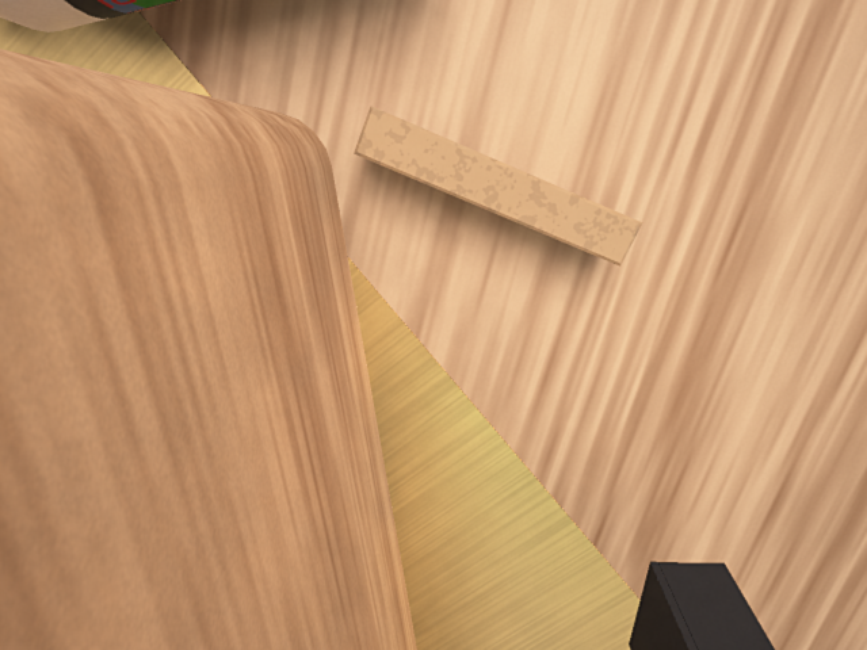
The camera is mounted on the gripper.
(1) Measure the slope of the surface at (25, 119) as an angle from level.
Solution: 90°.
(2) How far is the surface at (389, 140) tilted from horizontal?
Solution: 0°.
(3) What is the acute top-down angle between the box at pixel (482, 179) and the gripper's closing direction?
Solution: 21°.
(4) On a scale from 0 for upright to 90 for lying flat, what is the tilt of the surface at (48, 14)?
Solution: 10°.
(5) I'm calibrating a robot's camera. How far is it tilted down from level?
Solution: 73°.
